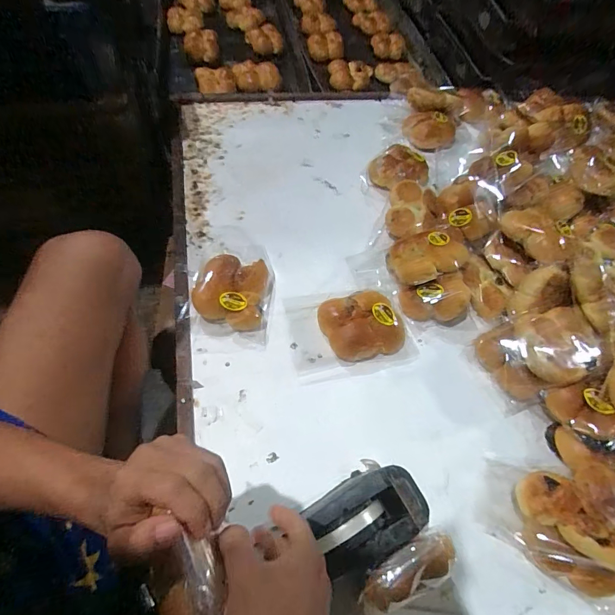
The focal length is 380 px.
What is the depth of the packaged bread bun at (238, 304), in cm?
60.7
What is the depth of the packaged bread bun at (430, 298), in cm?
61.9
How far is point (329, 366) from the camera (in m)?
0.57
